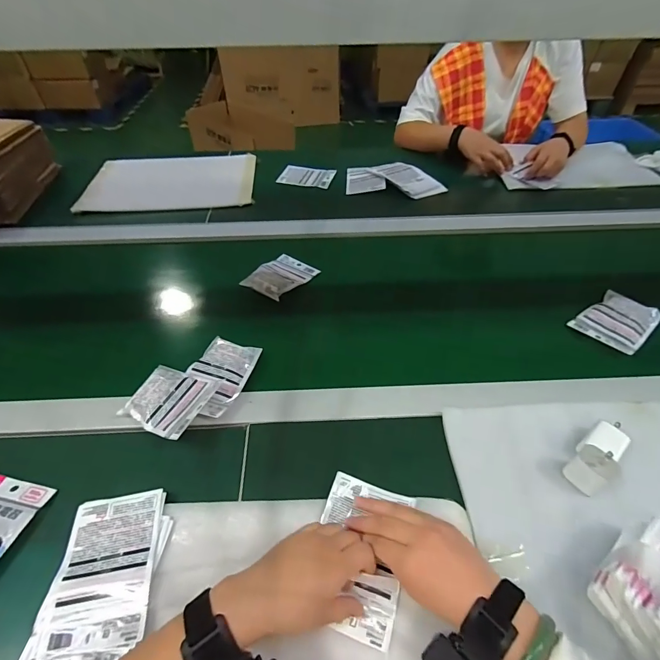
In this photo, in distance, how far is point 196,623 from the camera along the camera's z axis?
0.953 ft

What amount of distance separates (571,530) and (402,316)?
0.521 m

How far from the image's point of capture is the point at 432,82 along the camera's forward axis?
106.0cm

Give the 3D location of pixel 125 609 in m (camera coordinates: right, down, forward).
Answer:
(-0.197, 0.269, 0.367)

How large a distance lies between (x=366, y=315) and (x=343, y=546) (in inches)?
23.03

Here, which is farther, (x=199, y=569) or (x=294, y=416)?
(x=294, y=416)

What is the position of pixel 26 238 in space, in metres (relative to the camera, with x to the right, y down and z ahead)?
(-0.673, -0.204, 0.844)

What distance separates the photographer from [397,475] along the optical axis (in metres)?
0.584

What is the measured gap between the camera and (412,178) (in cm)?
93.4

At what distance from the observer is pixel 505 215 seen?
0.920 meters

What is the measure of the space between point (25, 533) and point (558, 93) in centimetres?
147.3

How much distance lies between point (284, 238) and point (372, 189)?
257 millimetres

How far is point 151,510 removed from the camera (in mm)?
431

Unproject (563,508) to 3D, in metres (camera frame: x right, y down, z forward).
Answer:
(0.279, 0.213, 0.454)

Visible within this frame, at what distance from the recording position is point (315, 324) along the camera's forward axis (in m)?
0.890

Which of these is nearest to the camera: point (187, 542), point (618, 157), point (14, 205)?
point (187, 542)

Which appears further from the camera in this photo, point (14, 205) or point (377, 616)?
point (14, 205)

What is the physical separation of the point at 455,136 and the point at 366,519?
37.99 inches

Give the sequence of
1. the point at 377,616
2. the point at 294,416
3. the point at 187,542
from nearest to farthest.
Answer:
the point at 377,616, the point at 187,542, the point at 294,416

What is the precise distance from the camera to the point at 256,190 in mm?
937

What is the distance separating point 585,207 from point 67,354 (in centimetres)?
128.4

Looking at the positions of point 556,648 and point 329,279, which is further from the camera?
point 329,279

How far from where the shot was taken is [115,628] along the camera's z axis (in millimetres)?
356
